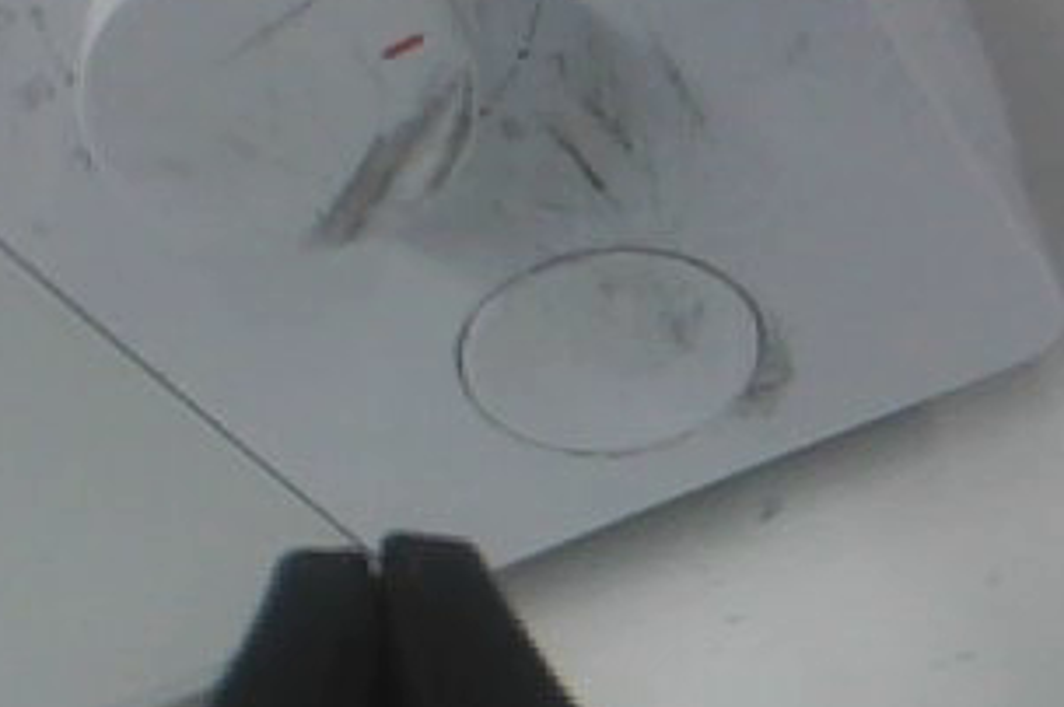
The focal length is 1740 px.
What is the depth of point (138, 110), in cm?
15.8
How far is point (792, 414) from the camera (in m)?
0.213
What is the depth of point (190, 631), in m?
0.246
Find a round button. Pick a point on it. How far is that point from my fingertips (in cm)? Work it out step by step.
Where the fingertips would meet: pixel (368, 671), depth: about 12.0 cm
Round button: pixel (278, 57), depth: about 15.4 cm
Forward = object depth - fingertip depth = 15.4 - 12.0 = 3.4 cm
Right of the fingertips: about -0.8 cm
Down from the fingertips: about -4.5 cm
Distance = sqrt(forward^2 + right^2 + down^2) = sqrt(3.4^2 + (-0.8)^2 + (-4.5)^2) = 5.7 cm
